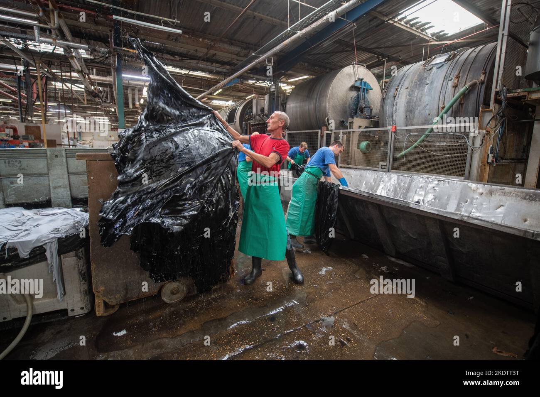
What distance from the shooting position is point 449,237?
278 centimetres

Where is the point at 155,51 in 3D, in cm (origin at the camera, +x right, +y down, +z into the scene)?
(-362, -466, 779)

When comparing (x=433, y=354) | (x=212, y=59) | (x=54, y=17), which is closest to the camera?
(x=433, y=354)

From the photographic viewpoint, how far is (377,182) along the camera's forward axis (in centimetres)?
542

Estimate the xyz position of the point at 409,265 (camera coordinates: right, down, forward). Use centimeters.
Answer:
(206, 99, 364)

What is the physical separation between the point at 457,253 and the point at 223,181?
2.80m

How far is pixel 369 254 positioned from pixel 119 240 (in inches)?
139

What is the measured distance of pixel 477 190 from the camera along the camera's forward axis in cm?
354

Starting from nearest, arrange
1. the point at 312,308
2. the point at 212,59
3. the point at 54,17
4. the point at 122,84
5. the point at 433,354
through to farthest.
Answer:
the point at 433,354, the point at 312,308, the point at 54,17, the point at 122,84, the point at 212,59

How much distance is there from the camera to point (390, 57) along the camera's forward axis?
8.38m

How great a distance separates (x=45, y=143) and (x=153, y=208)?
19.0ft

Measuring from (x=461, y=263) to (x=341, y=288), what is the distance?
56.8 inches

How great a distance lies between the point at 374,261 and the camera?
3762 mm

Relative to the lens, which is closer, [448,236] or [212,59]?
[448,236]

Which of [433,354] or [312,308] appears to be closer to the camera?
[433,354]

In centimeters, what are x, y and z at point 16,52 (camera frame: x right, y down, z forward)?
(-556, -321, 540)

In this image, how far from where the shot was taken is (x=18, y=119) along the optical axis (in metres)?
16.3

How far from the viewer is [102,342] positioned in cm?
208

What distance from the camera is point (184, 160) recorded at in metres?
2.08

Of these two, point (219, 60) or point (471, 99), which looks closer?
point (471, 99)

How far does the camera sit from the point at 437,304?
107 inches

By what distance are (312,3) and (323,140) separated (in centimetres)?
319

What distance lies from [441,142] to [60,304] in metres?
6.48
